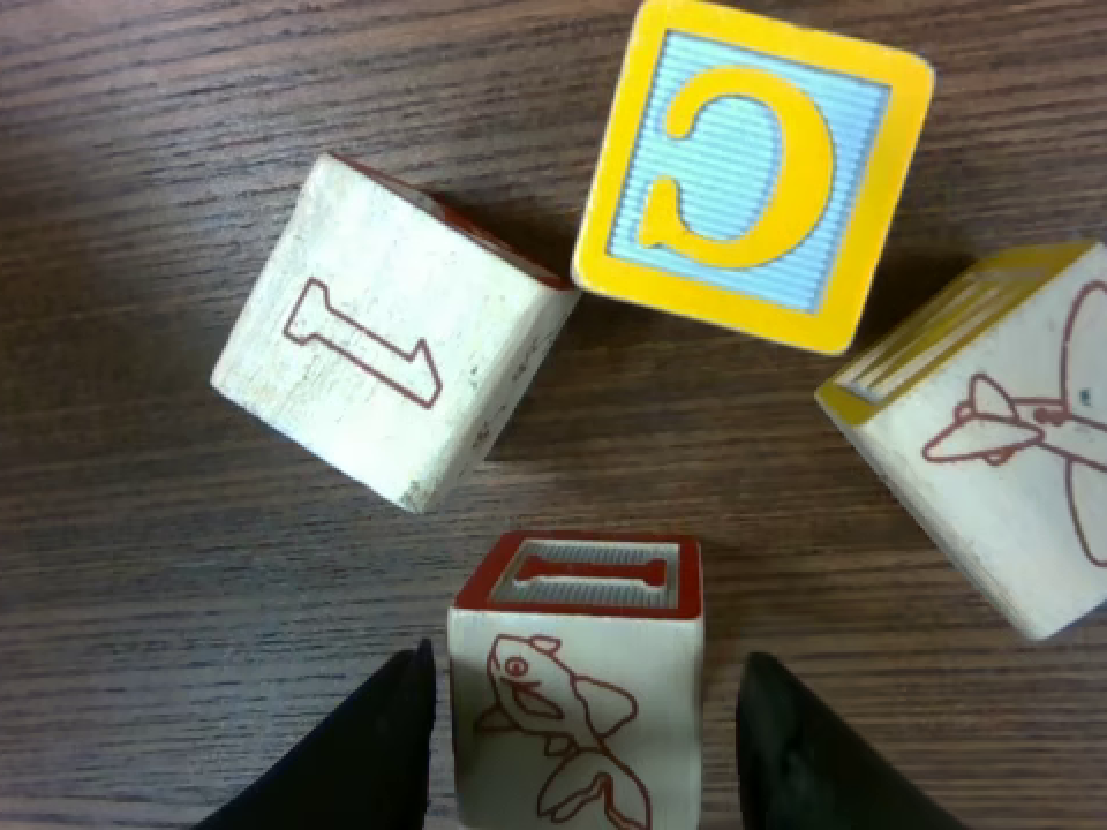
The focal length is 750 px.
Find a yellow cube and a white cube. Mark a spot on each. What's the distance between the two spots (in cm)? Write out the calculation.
Yellow cube: pixel (769, 111), depth ≈ 7.3 cm
White cube: pixel (575, 614), depth ≈ 8.4 cm
Gap across the image ≈ 5.5 cm
Depth gap = 8.4 − 7.3 = 1.1 cm
Total distance = √(gap across the image² + depth gap²) = √(5.5² + 1.1²) = 5.6 cm
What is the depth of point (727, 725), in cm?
11.5
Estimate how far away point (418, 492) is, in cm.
8.4
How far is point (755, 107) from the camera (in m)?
0.07
